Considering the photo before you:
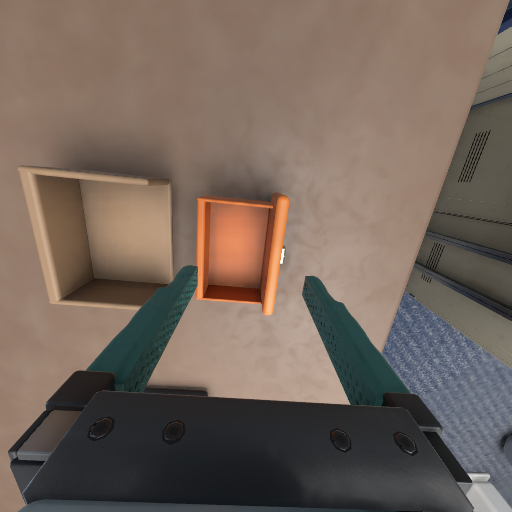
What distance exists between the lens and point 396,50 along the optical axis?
207 millimetres

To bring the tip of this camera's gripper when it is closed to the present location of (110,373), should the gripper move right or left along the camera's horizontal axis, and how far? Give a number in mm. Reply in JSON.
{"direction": "left", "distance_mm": 41}

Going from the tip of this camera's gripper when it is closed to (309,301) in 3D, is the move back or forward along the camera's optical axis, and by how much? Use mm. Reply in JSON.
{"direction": "back", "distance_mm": 19}

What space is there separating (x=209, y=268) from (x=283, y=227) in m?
0.103

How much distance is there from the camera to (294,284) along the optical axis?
0.285 meters

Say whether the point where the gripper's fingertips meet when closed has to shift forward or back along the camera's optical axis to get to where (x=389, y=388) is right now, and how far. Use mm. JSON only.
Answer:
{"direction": "back", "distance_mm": 92}

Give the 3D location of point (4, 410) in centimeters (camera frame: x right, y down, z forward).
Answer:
(-40.1, 24.6, 34.7)

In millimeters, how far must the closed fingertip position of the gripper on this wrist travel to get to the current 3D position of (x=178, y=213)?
139

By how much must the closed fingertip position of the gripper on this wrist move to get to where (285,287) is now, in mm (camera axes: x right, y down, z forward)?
(42, 22, 119)

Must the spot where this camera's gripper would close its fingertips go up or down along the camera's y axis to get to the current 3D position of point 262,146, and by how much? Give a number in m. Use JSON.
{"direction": "up", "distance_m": 0.135}

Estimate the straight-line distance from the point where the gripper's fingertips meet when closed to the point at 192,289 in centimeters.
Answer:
4.4

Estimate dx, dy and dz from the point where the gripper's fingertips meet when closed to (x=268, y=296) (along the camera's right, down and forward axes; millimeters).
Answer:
(16, 22, 53)

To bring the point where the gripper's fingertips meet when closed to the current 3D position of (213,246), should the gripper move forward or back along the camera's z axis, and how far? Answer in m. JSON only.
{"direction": "forward", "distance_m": 0.075}

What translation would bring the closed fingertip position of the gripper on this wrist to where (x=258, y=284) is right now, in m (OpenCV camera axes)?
(0.007, 0.015, 0.092)

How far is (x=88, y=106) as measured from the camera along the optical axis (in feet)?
0.708

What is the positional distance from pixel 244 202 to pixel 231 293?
102 millimetres

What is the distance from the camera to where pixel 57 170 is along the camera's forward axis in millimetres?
176

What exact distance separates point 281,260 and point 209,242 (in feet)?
0.264

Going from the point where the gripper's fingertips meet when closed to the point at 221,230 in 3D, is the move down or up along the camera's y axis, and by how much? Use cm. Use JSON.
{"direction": "up", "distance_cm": 4.7}

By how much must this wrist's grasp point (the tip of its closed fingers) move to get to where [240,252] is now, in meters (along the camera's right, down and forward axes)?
(-0.014, -0.023, 0.078)
